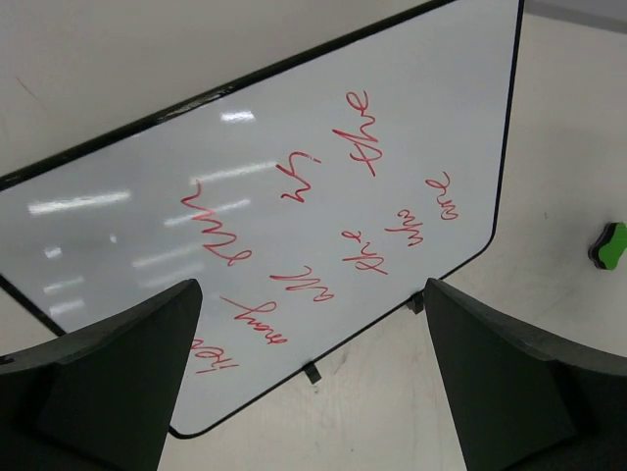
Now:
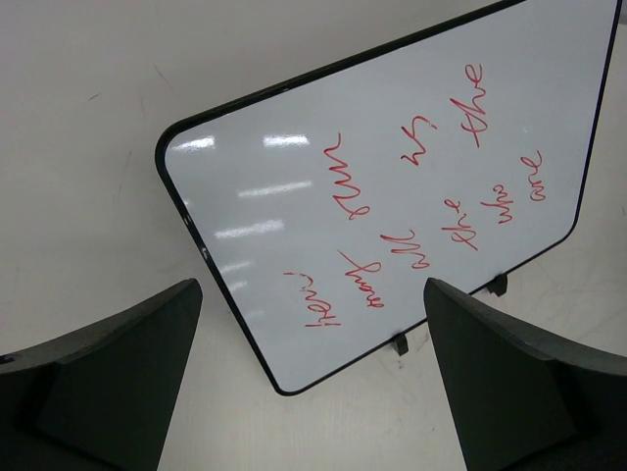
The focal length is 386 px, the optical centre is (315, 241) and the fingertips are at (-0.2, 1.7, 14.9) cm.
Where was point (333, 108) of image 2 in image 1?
[184, 155]
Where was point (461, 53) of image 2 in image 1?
[340, 80]
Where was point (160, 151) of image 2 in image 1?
out of view
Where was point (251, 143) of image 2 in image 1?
[83, 202]
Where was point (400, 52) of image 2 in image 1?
[262, 85]
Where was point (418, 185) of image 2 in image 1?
[307, 222]
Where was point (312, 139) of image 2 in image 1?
[164, 191]
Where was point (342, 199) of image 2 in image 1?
[215, 247]
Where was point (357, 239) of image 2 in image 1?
[242, 284]
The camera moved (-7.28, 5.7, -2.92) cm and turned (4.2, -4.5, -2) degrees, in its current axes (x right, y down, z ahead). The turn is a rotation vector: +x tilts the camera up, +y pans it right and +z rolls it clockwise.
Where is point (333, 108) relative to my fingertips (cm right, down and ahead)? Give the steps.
Same point in image 1: (184, 155)
Lens distortion: small
Corrected for the turn = (184, 155) rotated by (-4.2, 4.5, 2) degrees = (221, 182)
Shift in x = 221 - 333 = -112 px
Pixels from centre = 221 - 315 = -94 px
Depth = (focal length * move right - pixels from centre * move ahead) / shift = (386 * (-7.28) - (-94) * (-2.92)) / (-112) = (-2810.08 - 274.48) / (-112) = -3084.56 / (-112) = 27.5 cm
Right of the camera = (x - centre x) * depth / focal length = (333 - 315) * 27.5 / 386 = 1.3 cm
Down from the camera = (y - centre y) * depth / focal length = (108 - 241) * 27.5 / 386 = -9.5 cm
Offset = (right, down, depth) - fingertips = (1.3, -9.5, 27.5) - (-0.2, 1.7, 14.9) = (1.5, -11.2, 12.6) cm
Between the fingers? no
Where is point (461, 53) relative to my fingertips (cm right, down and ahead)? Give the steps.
Same point in image 1: (340, 80)
Lens distortion: small
Corrected for the turn = (340, 80) rotated by (-4.2, 4.5, 2) degrees = (375, 113)
Shift in x = 375 - 461 = -86 px
Pixels from centre = 375 - 315 = 60 px
Depth = (focal length * move right - pixels from centre * move ahead) / shift = (386 * (-7.28) - 60 * (-2.92)) / (-86) = (-2810.08 - (-175.2)) / (-86) = -2634.88 / (-86) = 30.6 cm
Right of the camera ~ 11.8 cm
Down from the camera ~ -15.1 cm
Offset = (right, down, depth) - fingertips = (11.8, -15.1, 30.6) - (-0.2, 1.7, 14.9) = (12.0, -16.8, 15.7) cm
Between the fingers? no
